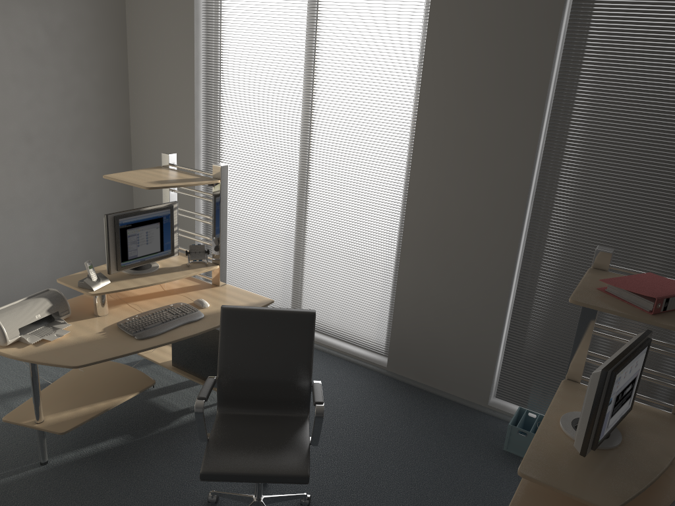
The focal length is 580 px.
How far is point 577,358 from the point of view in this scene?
111 inches

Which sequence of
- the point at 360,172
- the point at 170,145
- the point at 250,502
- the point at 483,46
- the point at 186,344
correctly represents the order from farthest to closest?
1. the point at 170,145
2. the point at 360,172
3. the point at 186,344
4. the point at 483,46
5. the point at 250,502

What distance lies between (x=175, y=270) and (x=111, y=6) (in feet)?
8.41

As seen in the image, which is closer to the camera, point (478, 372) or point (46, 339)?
point (46, 339)

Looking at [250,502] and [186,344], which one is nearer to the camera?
[250,502]

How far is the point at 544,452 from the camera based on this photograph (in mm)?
2309

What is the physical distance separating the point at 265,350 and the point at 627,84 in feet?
8.04

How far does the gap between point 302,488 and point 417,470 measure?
0.70 meters

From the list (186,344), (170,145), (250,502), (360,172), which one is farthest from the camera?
(170,145)

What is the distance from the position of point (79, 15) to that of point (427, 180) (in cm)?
309

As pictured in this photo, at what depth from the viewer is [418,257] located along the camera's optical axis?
411 centimetres

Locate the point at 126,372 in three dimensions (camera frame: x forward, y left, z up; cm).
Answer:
(372, 134, -76)

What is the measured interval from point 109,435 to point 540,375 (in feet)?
9.17

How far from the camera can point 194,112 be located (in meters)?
4.88

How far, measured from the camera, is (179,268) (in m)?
3.83

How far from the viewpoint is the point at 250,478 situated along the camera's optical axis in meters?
2.59

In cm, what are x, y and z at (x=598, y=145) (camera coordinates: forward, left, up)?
(338, -151, 62)

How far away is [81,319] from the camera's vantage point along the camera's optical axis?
340cm

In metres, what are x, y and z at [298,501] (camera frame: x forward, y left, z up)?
(3.17, 0.21, -1.35)

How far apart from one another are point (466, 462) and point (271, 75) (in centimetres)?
315

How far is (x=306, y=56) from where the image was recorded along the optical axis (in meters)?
4.26

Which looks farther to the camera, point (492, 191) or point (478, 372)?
point (478, 372)

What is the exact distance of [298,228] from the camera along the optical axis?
15.3 ft
